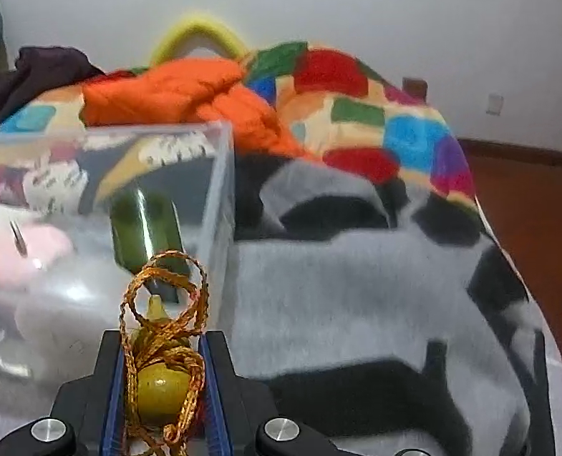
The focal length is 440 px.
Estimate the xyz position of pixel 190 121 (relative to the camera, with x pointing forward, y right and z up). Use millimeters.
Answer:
(489, -101, 123)

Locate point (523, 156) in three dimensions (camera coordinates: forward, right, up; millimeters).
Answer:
(1955, 1240, 346)

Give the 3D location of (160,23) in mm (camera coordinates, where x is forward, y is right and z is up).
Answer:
(1621, -450, 842)

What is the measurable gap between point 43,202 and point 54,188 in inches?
0.71

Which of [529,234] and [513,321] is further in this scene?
[529,234]

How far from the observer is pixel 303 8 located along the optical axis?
1.610 meters

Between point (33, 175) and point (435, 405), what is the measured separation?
306 millimetres

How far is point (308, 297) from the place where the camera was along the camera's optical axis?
10.36 inches

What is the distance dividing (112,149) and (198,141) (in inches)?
2.39

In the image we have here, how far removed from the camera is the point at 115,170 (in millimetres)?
293

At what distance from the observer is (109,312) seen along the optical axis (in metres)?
0.157

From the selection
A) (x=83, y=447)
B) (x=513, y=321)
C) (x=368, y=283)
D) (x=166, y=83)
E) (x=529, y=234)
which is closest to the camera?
(x=83, y=447)

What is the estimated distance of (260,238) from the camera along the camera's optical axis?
11.80 inches

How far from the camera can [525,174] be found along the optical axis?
1.873m

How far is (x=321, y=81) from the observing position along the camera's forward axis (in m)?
0.861

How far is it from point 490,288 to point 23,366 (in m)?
0.385

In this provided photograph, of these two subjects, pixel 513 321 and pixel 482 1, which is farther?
pixel 482 1

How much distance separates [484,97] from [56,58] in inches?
68.71

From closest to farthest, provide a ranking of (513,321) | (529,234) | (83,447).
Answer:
(83,447) → (513,321) → (529,234)

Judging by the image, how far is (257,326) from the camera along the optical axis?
9.86 inches

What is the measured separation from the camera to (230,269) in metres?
0.277

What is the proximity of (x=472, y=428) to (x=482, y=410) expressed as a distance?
0.72 inches

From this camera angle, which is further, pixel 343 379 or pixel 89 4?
pixel 89 4
